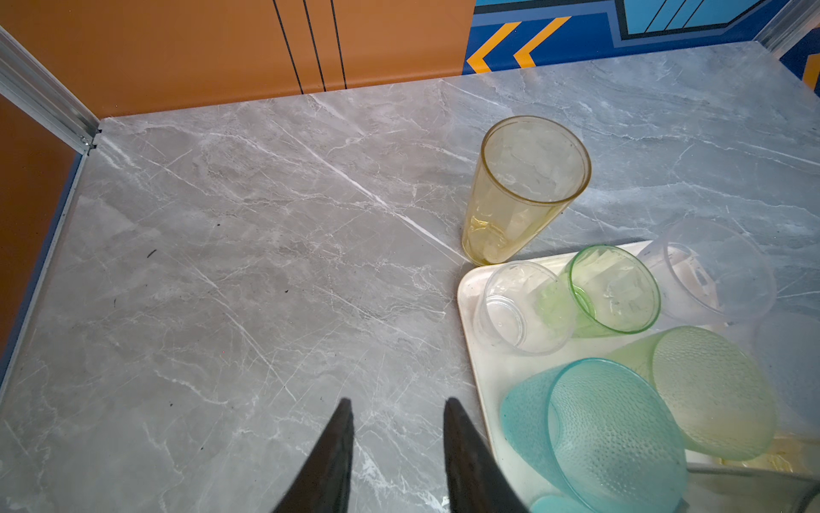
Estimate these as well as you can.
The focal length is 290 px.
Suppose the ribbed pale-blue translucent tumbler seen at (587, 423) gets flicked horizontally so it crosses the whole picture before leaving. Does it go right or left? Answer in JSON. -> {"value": "left"}
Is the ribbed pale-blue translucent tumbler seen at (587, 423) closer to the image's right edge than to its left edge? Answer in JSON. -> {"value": "yes"}
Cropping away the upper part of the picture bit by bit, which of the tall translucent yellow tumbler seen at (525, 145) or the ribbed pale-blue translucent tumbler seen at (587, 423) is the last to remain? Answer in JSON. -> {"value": "the ribbed pale-blue translucent tumbler"}
